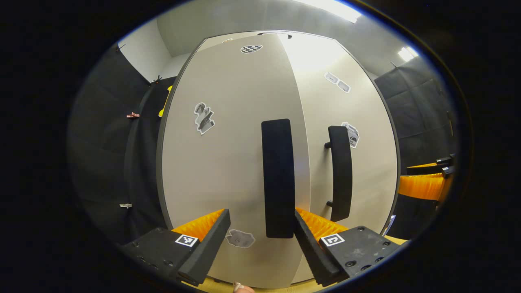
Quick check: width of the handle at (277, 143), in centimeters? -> 2.8 cm.
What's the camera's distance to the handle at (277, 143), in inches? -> 4.8 in.
